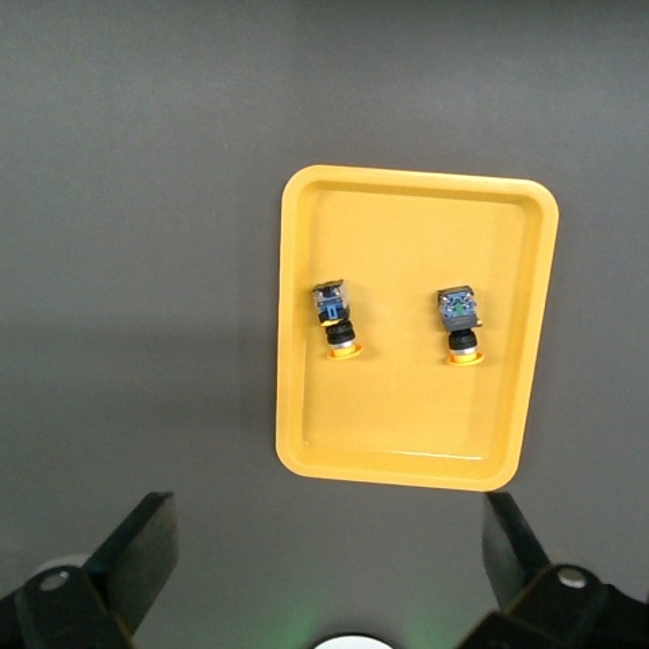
The yellow tray: how wide?
A. 55.2 cm B. 115.3 cm C. 241.1 cm D. 26.4 cm
-> D. 26.4 cm
